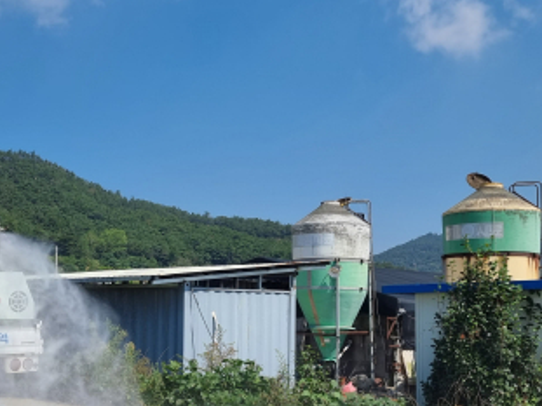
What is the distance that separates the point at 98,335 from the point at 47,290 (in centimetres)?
134

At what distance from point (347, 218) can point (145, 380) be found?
368 inches

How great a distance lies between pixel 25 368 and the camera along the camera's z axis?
11321mm

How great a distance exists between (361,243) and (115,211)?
49.5 m

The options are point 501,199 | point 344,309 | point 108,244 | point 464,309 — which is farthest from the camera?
point 108,244

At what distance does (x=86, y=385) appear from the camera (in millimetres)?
12940

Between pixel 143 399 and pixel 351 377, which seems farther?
pixel 351 377

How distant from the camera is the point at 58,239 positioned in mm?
52083

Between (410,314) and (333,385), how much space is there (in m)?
11.4

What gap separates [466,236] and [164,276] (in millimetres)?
6563

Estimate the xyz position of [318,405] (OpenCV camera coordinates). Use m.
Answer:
(0.69, 2.94, 10.67)

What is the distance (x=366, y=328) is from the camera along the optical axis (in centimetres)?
2094

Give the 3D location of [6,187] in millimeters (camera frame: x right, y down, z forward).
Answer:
(-22226, -1261, 62605)

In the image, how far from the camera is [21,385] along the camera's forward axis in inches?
502

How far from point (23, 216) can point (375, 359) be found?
136ft

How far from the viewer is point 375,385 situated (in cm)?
1769

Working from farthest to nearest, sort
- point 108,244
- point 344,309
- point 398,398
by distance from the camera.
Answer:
point 108,244, point 344,309, point 398,398

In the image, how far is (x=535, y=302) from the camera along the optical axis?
36.7 ft

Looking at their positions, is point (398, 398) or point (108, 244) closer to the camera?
point (398, 398)

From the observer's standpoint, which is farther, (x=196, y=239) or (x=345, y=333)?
(x=196, y=239)

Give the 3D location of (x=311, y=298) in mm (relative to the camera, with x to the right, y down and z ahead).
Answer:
(1029, 2481, 19171)

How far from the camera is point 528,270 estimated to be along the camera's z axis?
1602 centimetres

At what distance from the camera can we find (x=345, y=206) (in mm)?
21085
